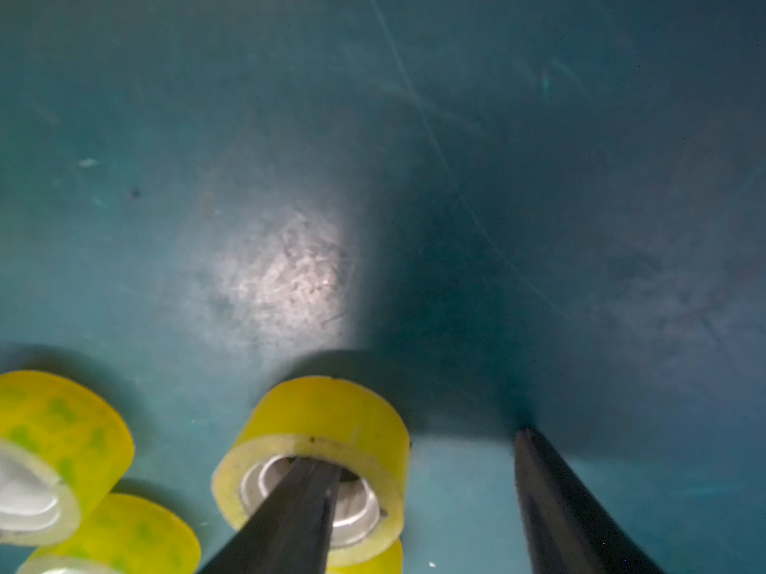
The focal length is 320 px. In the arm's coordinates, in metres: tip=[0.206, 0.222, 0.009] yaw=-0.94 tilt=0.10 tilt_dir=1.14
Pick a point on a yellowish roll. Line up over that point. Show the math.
Yellowish roll: at (133, 539)
Spot straight below the gripper: (416, 464)
Gap right in the image: about -0.090 m
Gap up in the image: about -0.026 m
Image right, in the arm's axes = (cos(yaw), sin(yaw)) = (cos(-0.94), sin(-0.94)) = (0.590, -0.808)
Image up, in the arm's axes = (-sin(yaw), cos(yaw)) = (0.808, 0.590)
Move = gap right * image right + gap up * image up = -0.090 * (0.590, -0.808) + (-0.026) * (0.808, 0.590) = (-0.074, 0.057) m
New position = tip + move = (0.206, 0.222) + (-0.074, 0.057) = (0.132, 0.279) m
Length of the move = sqrt((-0.074)^2 + 0.057^2) = 0.093 m
Already lined up (within 0.02 m)? 0.093 >= 0.02, so no
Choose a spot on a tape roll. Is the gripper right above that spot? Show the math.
Tape roll: at (43, 441)
Spot straight below the gripper: (416, 464)
Gap right in the image: about -0.096 m
Gap up in the image: about 0.016 m
Image right, in the arm's axes = (cos(yaw), sin(yaw)) = (cos(-0.94), sin(-0.94)) = (0.590, -0.808)
Image up, in the arm's axes = (-sin(yaw), cos(yaw)) = (0.808, 0.590)
Move = gap right * image right + gap up * image up = -0.096 * (0.590, -0.808) + 0.016 * (0.808, 0.590) = (-0.044, 0.087) m
New position = tip + move = (0.206, 0.222) + (-0.044, 0.087) = (0.162, 0.309) m
Length of the move = sqrt((-0.044)^2 + 0.087^2) = 0.097 m
Lined up (within 0.02 m)? 0.097 >= 0.02, so no
